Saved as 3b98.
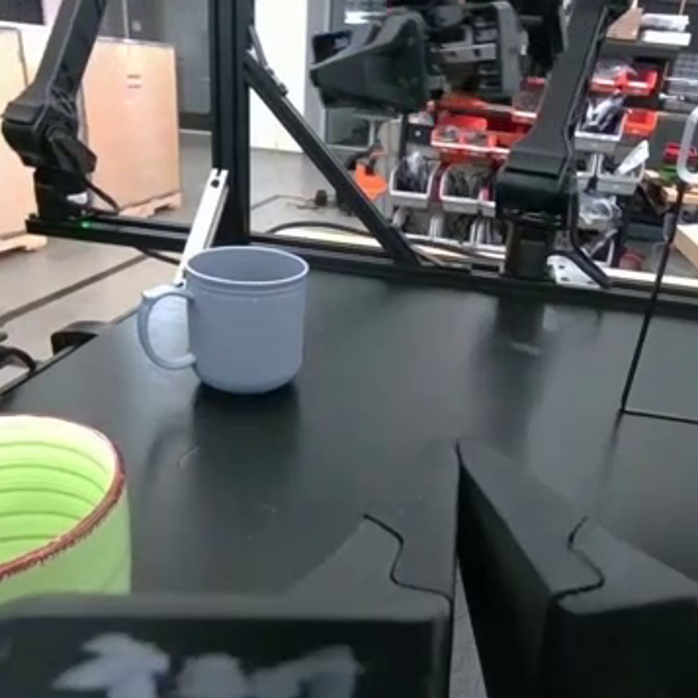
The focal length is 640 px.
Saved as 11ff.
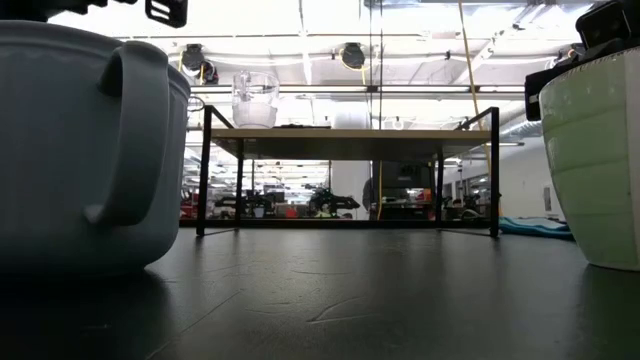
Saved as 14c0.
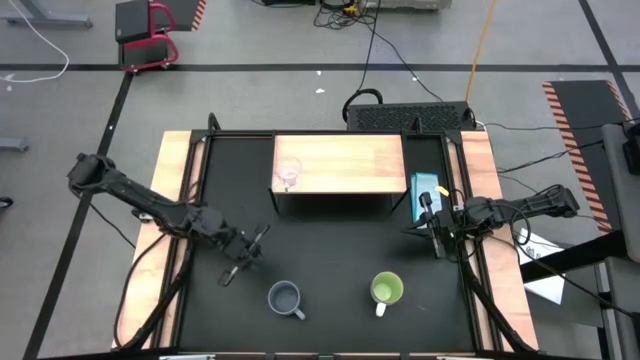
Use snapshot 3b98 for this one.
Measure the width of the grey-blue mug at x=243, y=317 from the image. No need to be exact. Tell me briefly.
Probably around 116 mm.

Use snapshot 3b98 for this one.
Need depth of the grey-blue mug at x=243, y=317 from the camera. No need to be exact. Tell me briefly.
That's 429 mm.

